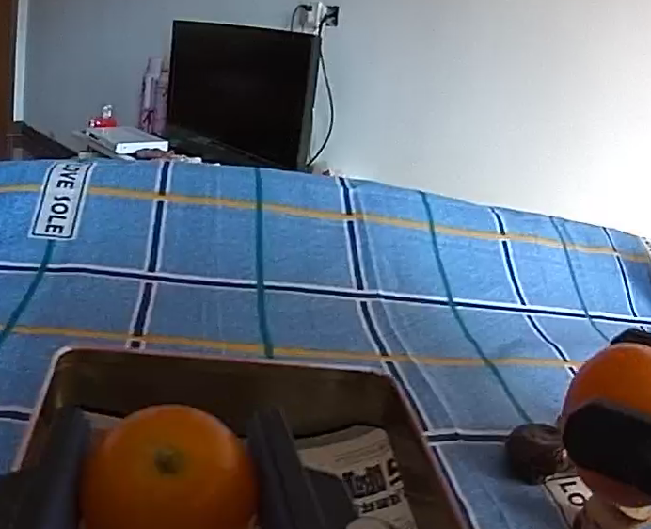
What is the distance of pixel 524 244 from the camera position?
0.532 m

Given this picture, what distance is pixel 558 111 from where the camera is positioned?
132.5 centimetres

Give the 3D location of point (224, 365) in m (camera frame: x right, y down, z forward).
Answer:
(-0.043, 0.043, 0.241)

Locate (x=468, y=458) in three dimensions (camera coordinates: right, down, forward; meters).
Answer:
(0.079, 0.098, 0.284)

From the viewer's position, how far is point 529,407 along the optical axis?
0.345 metres

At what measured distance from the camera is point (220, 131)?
6.435 feet

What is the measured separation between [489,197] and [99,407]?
4.598 ft

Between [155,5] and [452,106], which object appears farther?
[155,5]

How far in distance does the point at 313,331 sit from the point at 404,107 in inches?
54.40

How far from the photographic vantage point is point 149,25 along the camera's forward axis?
8.236 ft

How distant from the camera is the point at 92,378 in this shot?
0.233m

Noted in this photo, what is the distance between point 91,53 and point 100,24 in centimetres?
20.4

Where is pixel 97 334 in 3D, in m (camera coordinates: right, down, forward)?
(-0.132, 0.041, 0.314)

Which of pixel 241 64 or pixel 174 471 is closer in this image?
pixel 174 471

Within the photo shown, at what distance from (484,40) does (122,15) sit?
2.034m

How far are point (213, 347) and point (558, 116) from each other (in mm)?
1263

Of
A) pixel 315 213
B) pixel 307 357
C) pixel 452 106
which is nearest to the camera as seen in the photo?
pixel 307 357

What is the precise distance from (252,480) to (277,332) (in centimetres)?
26.5

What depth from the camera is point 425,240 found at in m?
0.494

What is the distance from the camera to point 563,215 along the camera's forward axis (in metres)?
1.364

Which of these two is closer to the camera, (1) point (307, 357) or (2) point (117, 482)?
(2) point (117, 482)

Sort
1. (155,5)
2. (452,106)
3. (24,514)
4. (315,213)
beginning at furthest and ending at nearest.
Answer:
(155,5), (452,106), (315,213), (24,514)

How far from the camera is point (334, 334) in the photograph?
0.381 m
